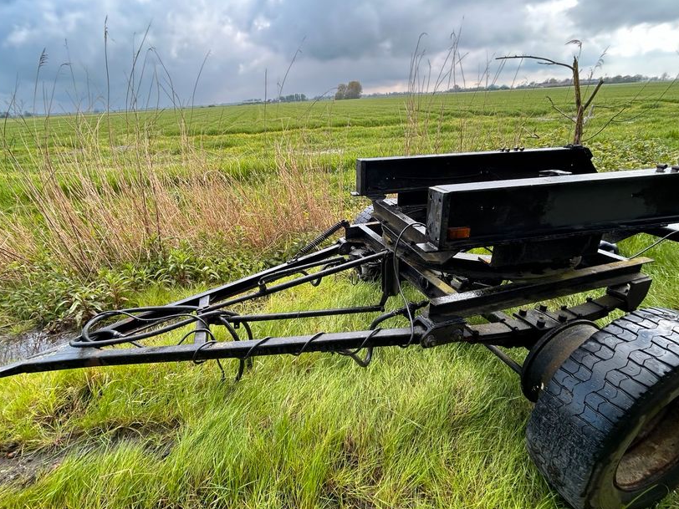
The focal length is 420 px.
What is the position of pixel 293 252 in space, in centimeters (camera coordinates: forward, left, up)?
(468, 52, 2)

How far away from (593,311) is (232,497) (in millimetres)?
1847

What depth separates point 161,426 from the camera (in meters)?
2.27

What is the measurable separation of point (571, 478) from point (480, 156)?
1.79 metres

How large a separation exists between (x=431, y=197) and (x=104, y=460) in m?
1.88

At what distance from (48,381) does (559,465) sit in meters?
2.70

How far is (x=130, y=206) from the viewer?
4.43 m

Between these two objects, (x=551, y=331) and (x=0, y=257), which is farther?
(x=0, y=257)

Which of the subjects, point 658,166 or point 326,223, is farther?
point 326,223

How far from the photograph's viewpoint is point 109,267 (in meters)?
4.04

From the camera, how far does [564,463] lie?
5.31 feet

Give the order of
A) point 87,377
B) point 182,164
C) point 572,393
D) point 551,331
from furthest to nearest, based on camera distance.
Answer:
point 182,164
point 87,377
point 551,331
point 572,393

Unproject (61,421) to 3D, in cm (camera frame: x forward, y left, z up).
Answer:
(230, 153, -92)

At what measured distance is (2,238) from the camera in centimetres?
397

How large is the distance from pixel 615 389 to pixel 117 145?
5373 millimetres

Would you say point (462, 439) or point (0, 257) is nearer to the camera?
point (462, 439)

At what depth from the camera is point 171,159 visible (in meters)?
5.70

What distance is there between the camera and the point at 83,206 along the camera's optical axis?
4201mm

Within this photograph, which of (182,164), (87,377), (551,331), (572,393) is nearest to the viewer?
(572,393)

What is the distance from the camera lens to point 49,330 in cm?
335

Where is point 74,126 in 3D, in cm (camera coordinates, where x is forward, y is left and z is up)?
(399, 256, 124)

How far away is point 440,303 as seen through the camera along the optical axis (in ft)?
5.60

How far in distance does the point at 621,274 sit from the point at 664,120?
2093 cm
